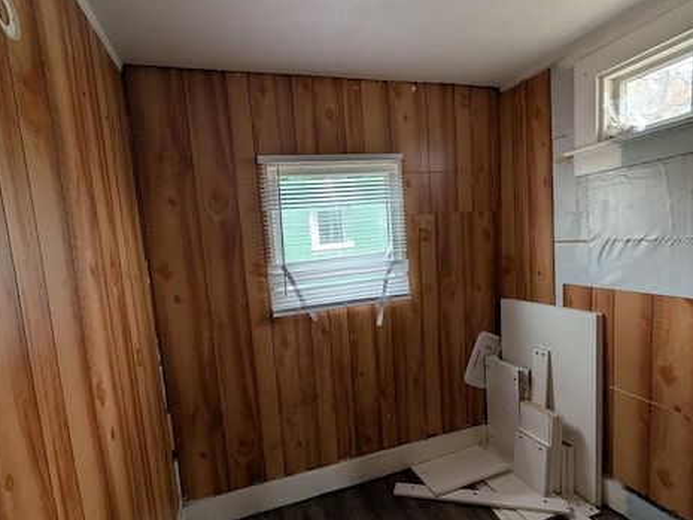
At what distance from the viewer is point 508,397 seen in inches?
88.6

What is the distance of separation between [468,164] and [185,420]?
219cm

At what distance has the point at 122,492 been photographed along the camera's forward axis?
3.64 ft

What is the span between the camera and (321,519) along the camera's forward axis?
6.32 feet

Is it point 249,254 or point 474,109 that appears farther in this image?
point 474,109

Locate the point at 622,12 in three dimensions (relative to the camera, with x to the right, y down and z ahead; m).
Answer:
(1.17, -1.04, 1.59)

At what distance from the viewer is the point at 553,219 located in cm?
207

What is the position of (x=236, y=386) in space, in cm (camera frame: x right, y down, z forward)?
(-59, 68, 196)

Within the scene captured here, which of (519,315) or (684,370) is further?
(519,315)

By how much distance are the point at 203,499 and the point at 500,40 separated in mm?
2736

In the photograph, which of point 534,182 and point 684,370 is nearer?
point 684,370

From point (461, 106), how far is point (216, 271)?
174cm

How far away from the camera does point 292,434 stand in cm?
206

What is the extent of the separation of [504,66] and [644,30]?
0.62m

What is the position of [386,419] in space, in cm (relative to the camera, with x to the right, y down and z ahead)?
(25, 99, 224)

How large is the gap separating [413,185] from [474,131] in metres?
0.55

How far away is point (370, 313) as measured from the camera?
85.9 inches

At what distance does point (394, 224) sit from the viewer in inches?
85.3

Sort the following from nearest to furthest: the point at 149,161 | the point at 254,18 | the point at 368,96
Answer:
the point at 254,18, the point at 149,161, the point at 368,96

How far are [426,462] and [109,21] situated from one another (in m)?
2.72

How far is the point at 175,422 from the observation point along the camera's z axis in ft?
6.11

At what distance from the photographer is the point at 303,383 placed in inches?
81.7

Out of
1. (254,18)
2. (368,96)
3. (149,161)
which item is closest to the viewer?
(254,18)
